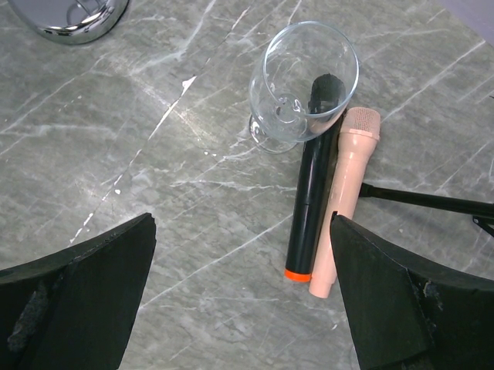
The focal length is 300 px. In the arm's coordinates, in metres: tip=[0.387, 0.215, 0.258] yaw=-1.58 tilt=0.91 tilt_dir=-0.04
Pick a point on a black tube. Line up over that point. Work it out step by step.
Black tube: pixel (468, 207)
Going straight down, the gripper lands at: (244, 204)
Offset right in the image ≈ 0.202 m
Offset up in the image ≈ 0.001 m
Image right, in the arm's axes = (cos(yaw), sin(yaw)) = (cos(-1.58), sin(-1.58)) = (-0.009, -1.000)
Image up, in the arm's axes = (-sin(yaw), cos(yaw)) = (1.000, -0.009)
Move = offset right · image right + offset up · image up = 0.202 · (-0.009, -1.000) + 0.001 · (1.000, -0.009) = (-0.001, -0.202) m
Goal = tip + move = (0.387, 0.215) + (-0.001, -0.202) = (0.386, 0.013) m
Length of the move = √((-0.001)² + (-0.202)²) = 0.202 m
Lined up before the move (within 0.02 m)? 0.202 ≥ 0.02, so no
